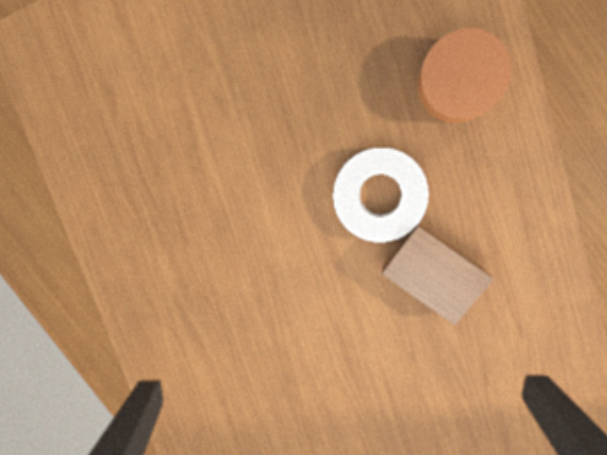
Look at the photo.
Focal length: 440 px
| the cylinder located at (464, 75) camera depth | 29.3 cm. |
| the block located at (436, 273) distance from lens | 31.6 cm. |
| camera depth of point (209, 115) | 36.1 cm. |
